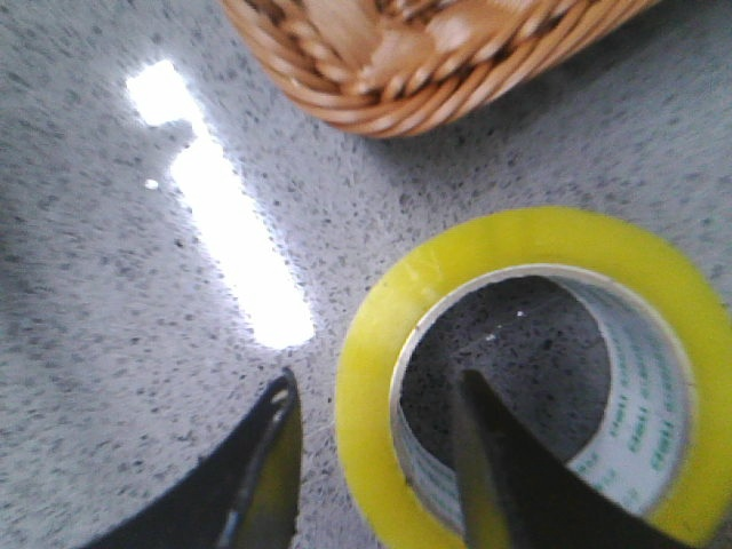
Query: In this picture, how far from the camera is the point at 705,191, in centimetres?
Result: Estimated at 19.4 cm.
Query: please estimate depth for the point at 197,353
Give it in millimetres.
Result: That's 199 mm.
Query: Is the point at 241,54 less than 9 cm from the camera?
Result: no
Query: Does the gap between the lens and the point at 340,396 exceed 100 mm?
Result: yes
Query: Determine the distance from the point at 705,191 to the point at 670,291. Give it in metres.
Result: Best guess: 0.068 m.
